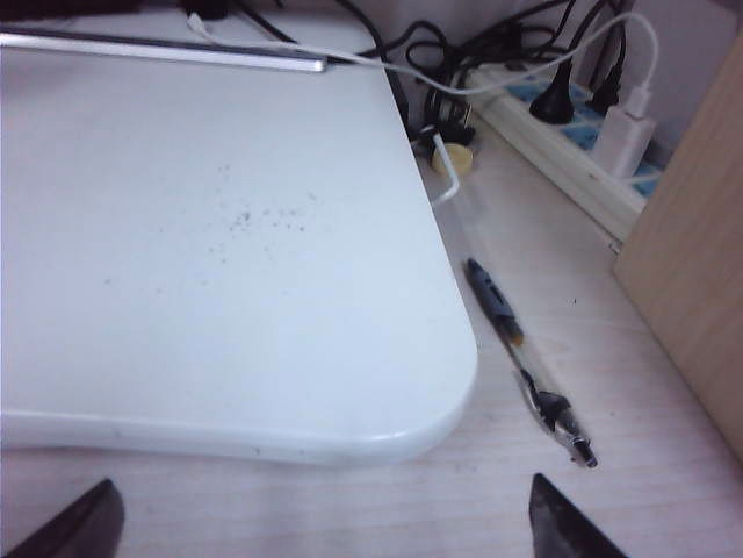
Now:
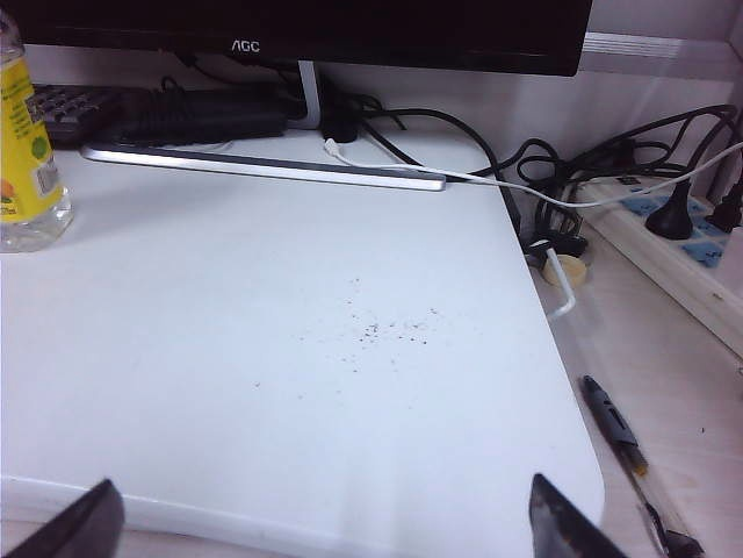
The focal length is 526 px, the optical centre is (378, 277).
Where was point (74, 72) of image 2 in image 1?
out of view
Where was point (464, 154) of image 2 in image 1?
[348, 33]
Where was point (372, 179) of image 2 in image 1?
[243, 59]
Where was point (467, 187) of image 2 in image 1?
[350, 69]
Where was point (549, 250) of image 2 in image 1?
[436, 137]
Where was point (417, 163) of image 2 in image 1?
[294, 41]
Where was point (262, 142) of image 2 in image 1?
[114, 18]
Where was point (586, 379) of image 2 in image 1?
[470, 262]
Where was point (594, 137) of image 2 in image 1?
[483, 21]
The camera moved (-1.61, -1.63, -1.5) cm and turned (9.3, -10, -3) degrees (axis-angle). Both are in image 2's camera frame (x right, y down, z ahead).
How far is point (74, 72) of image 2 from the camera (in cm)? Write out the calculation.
Same point in image 1: out of view, so can't triangulate
Depth: about 56.0 cm
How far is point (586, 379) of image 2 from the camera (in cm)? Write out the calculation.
Same point in image 1: (470, 262)
Lens distortion: small
With the camera's turn undone = (470, 262) rotated by (-9.3, 10, 3) degrees = (569, 357)
Shift in y = 357 - 379 = -22 px
Pixels from centre = 357 - 277 = 80 px
Depth = (focal length * move down - pixels from centre * move ahead) / shift = (526 * (-1.63) - 80 * (-1.5)) / (-22) = (-857.38 - (-120)) / (-22) = -737.38 / (-22) = 33.5 cm
